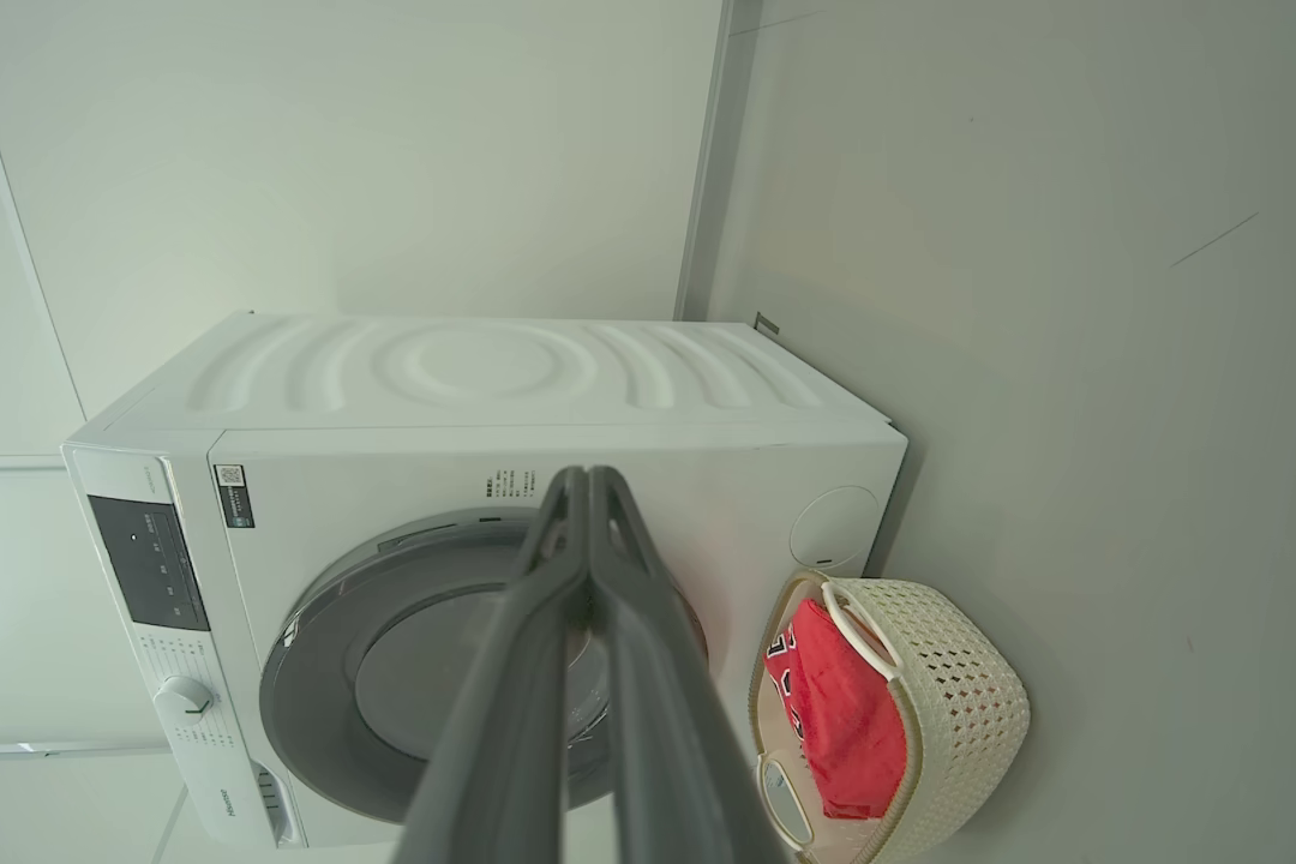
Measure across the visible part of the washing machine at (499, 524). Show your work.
Actual size ~ 80.2 cm
Opposite edges: (126, 629), (883, 417)
Size in the image = sqrt((883 - 126)**2 + (629 - 417)**2) = 786 px
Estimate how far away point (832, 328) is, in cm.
76.3
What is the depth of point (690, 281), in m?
1.090
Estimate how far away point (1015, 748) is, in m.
0.472
